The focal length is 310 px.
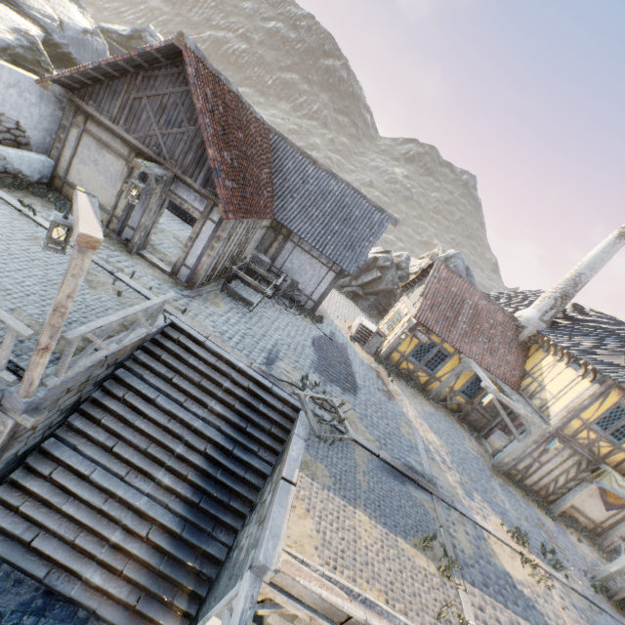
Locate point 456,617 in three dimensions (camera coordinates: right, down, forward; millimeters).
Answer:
(2935, 6218, 6367)

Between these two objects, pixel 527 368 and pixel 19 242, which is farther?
pixel 527 368

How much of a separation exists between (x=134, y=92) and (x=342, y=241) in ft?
29.4

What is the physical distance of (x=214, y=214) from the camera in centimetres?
965

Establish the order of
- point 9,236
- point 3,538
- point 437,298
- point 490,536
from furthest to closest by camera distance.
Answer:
point 437,298
point 490,536
point 9,236
point 3,538

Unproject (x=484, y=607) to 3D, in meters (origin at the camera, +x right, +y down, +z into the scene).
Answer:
(3.86, 6.61, 6.99)

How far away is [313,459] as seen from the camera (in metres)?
7.59

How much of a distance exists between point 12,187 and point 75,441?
301 inches

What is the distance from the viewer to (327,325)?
15945 millimetres

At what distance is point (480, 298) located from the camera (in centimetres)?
1662

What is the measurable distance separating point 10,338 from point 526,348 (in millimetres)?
19898

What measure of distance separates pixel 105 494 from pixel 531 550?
1265 centimetres

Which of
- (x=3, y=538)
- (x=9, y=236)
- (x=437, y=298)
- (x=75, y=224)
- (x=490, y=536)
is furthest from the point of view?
(x=437, y=298)

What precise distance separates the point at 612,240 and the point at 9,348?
72.5ft

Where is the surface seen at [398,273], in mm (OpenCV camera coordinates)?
(6728, -3003, 24328)

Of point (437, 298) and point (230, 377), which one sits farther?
point (437, 298)

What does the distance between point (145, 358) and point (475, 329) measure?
14993mm

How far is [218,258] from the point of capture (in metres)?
10.8

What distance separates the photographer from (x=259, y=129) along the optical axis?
43.5 ft

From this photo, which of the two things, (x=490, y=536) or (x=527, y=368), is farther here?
(x=527, y=368)

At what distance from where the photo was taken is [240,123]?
428 inches

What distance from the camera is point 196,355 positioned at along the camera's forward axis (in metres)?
8.48

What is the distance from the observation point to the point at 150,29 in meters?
23.2
